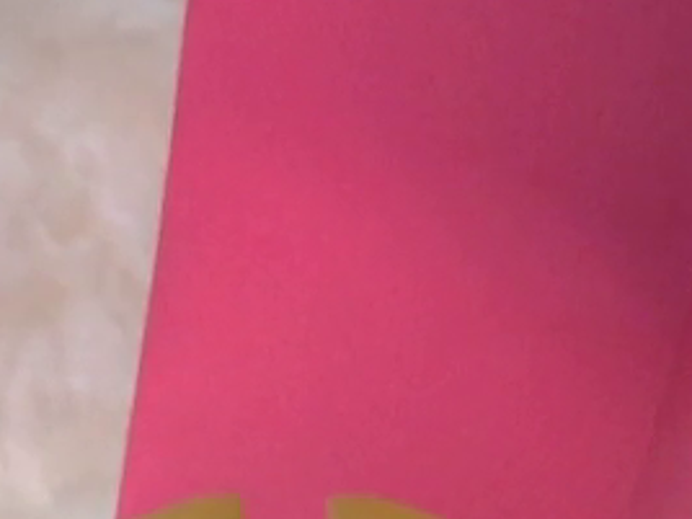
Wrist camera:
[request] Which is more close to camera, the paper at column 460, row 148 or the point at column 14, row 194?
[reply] The paper at column 460, row 148.
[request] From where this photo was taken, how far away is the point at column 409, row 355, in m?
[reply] About 0.161 meters.
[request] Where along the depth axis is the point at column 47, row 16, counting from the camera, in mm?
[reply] About 183 millimeters.
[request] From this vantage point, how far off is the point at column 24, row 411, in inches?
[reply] About 8.0 inches.
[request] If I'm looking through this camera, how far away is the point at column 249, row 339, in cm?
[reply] About 17.6 centimeters.
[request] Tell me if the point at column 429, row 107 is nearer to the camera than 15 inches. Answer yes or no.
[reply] Yes.
